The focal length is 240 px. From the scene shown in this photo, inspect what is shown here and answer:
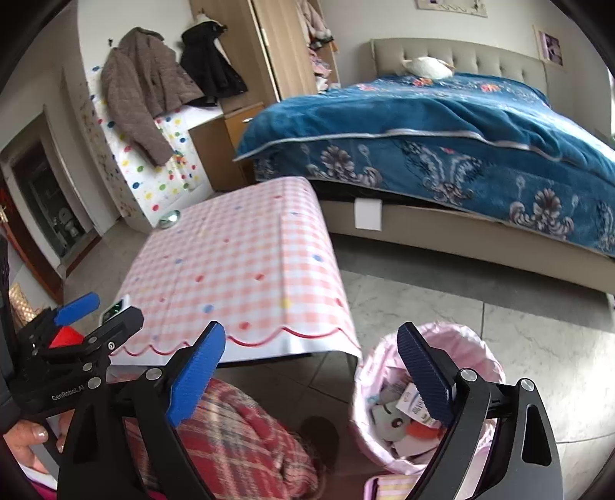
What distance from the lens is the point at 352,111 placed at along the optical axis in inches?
19.12

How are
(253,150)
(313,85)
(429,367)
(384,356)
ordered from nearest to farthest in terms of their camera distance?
(429,367)
(384,356)
(253,150)
(313,85)

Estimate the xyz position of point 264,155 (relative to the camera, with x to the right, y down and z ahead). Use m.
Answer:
(-0.138, -0.319, 0.654)

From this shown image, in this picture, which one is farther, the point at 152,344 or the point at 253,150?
the point at 253,150

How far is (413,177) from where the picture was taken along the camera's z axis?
1.710 ft

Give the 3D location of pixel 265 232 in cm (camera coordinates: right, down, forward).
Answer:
(-8.1, -5.3, 41.4)

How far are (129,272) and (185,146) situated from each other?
142.2cm

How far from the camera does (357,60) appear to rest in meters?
1.75

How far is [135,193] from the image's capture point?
1211 mm

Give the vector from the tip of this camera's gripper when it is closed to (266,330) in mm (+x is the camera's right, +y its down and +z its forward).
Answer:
(-53, 43, 135)

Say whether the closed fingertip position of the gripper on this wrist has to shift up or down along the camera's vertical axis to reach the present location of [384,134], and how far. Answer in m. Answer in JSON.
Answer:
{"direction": "up", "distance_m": 0.329}

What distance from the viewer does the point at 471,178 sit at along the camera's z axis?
436 mm

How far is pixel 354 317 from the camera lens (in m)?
0.73

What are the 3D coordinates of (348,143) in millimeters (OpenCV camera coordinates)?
(96, -297, 539)

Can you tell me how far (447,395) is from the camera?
0.06 m

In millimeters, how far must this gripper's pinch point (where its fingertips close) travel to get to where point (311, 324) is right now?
142

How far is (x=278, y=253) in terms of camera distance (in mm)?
363

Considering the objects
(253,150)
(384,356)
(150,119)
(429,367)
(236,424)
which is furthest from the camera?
(150,119)

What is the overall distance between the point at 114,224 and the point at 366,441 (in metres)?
3.32

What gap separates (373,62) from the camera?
166.8 cm

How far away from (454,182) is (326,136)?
330 millimetres

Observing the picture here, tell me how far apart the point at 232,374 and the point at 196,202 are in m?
1.43

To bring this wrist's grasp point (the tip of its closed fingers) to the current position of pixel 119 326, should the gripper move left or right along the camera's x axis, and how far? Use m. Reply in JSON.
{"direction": "left", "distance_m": 0.135}

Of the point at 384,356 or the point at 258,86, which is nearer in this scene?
the point at 384,356

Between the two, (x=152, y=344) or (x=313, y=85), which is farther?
(x=313, y=85)

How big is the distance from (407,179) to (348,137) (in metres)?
0.18

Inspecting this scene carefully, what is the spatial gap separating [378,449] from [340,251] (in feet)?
2.55
